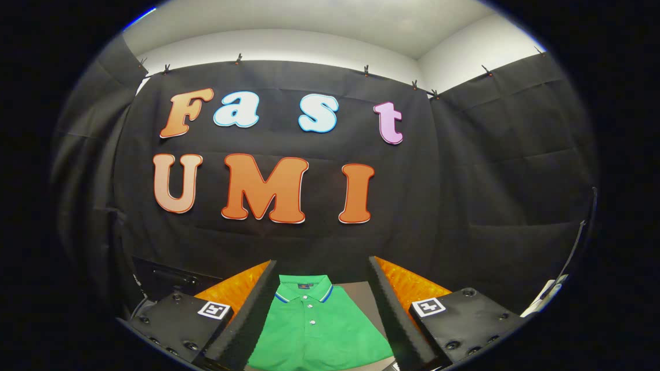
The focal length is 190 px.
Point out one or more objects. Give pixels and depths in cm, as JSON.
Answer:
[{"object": "black cloth wall", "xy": [470, 202], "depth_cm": 91.4}]

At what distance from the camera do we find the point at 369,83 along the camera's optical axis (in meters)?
1.09

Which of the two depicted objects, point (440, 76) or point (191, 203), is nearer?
point (191, 203)

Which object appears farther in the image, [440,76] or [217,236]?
[440,76]

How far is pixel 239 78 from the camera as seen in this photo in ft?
2.84

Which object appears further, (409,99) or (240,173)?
(409,99)

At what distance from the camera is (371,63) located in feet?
4.23

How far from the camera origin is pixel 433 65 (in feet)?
4.33

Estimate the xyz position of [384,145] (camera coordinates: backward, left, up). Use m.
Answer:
(-1.051, -0.319, 0.268)

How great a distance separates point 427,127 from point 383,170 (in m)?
0.56

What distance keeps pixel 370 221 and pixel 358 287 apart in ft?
1.66

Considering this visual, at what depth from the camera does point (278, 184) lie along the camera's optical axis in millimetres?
857

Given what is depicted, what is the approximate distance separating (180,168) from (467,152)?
5.382ft

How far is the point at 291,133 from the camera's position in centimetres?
90.9

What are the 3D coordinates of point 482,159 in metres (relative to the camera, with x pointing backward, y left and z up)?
(-0.866, -0.926, 0.179)

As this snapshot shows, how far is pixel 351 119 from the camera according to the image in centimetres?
101.3

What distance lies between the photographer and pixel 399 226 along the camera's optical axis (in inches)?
39.86

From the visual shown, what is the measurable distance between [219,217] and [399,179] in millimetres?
977
